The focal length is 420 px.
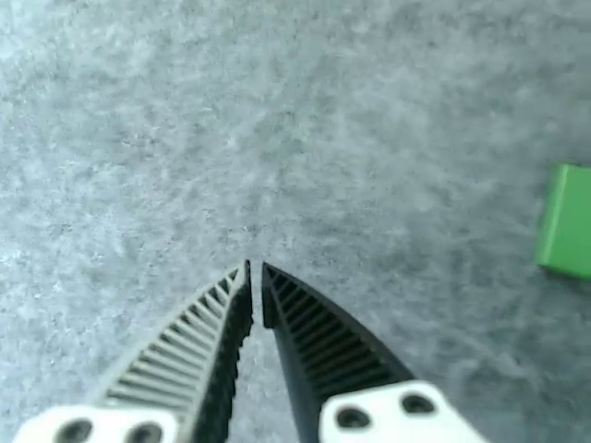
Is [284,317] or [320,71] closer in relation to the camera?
[284,317]

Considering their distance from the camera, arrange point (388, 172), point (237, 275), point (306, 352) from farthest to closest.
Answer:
point (388, 172), point (237, 275), point (306, 352)

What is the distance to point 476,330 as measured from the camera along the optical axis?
0.14 m

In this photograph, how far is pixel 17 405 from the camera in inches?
6.19

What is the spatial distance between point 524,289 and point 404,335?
0.04 m

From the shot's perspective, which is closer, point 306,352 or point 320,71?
point 306,352

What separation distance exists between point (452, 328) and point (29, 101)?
0.606ft

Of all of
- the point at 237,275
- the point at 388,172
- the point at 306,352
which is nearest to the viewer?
the point at 306,352

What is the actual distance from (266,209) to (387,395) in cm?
8.9

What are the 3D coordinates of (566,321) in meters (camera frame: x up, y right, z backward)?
(-0.031, 0.087, -0.133)

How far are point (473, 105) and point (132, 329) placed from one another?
146 mm

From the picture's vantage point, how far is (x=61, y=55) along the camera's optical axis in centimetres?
17.1

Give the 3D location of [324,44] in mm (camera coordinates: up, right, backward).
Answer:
(67, 11, -155)

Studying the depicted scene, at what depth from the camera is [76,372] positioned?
15.5 centimetres

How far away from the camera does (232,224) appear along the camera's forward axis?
153 mm

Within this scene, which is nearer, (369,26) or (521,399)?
(521,399)

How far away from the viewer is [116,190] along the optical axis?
0.530ft

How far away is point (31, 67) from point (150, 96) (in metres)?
0.06

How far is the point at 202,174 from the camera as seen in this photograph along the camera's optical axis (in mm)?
157

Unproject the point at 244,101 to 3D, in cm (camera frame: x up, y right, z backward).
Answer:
(4.6, -1.9, -15.7)

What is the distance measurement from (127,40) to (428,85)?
118 millimetres

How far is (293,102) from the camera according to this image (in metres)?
0.15

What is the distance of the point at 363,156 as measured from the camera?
14.8cm
